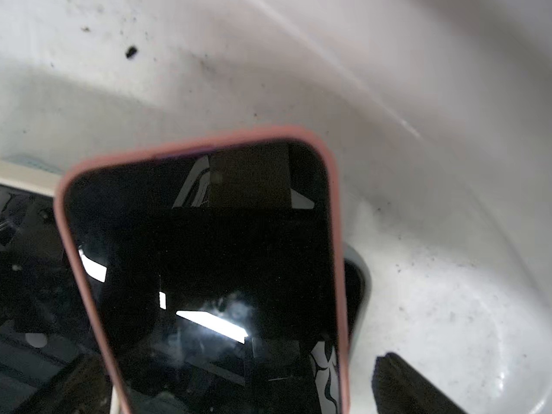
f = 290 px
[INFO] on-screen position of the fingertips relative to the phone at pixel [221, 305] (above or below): below
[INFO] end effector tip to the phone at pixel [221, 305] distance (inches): 0.8
